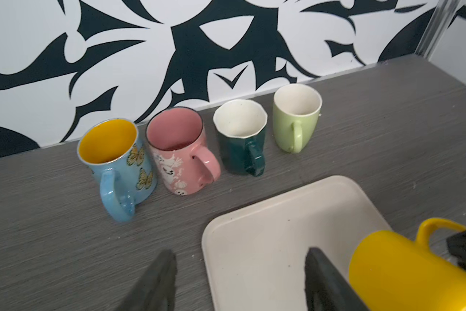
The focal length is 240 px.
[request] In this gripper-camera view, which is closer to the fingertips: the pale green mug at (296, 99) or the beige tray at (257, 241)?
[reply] The beige tray
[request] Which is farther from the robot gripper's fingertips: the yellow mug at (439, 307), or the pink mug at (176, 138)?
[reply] The pink mug
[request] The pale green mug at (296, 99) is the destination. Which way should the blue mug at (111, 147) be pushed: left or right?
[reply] Right
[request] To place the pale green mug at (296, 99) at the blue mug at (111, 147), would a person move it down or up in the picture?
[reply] Down
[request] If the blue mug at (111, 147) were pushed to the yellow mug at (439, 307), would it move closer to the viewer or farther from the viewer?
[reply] Closer
